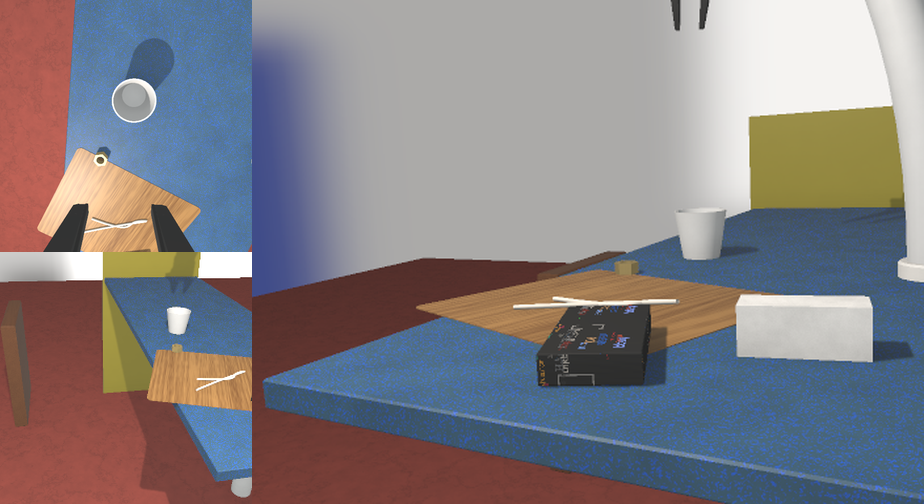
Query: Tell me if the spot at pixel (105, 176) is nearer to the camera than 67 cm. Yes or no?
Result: Yes.
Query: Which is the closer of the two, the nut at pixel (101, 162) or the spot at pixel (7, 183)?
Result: The nut at pixel (101, 162).
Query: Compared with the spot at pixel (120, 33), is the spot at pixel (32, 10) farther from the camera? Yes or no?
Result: Yes.
